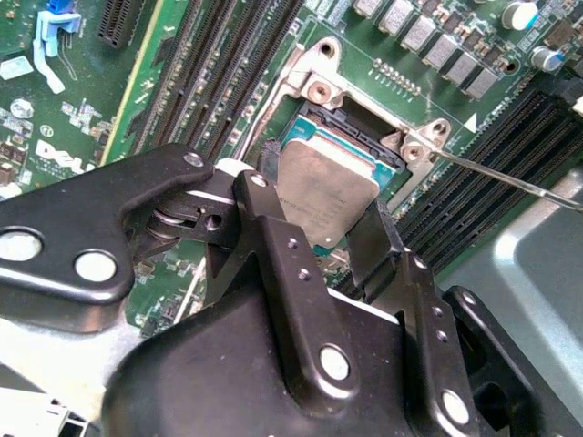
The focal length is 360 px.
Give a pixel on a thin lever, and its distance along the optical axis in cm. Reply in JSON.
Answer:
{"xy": [510, 178], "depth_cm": 11.5}

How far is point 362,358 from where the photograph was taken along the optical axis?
7.4 centimetres

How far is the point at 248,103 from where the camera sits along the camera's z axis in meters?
0.141

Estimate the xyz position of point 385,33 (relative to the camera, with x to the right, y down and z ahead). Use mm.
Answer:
(34, -65, 128)

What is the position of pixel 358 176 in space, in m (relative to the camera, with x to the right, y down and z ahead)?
(0.027, -0.016, 0.141)

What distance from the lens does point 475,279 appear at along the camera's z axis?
0.179 m

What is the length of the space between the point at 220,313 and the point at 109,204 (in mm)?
32

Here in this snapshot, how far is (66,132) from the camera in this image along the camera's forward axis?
151 millimetres

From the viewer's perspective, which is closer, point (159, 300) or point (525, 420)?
point (525, 420)

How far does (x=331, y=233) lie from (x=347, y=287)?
5.1 centimetres

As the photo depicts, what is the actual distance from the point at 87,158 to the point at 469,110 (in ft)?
0.532

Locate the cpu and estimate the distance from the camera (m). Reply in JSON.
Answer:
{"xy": [323, 182], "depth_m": 0.143}

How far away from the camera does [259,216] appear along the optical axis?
3.55 inches

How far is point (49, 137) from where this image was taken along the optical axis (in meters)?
0.152

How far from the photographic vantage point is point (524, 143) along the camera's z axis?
0.484 ft

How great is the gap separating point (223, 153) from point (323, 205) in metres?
0.048

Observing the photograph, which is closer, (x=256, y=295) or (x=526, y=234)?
(x=256, y=295)

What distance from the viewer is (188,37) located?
12.7 centimetres

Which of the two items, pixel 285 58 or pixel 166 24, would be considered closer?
pixel 166 24
